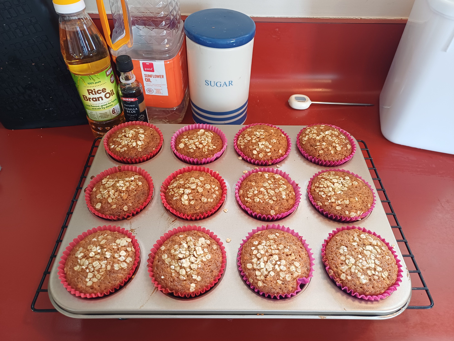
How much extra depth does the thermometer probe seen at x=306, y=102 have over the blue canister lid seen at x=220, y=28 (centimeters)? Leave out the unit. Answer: 14.9
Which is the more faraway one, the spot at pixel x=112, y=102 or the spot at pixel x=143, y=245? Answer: spot at pixel x=112, y=102
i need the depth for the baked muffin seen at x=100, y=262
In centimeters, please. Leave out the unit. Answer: 38.6
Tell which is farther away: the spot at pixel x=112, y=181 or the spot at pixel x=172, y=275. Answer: spot at pixel x=112, y=181
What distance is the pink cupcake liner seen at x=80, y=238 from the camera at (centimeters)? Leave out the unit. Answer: 41.3
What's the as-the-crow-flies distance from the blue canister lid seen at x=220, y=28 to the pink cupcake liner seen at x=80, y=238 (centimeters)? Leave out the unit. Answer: 28.9
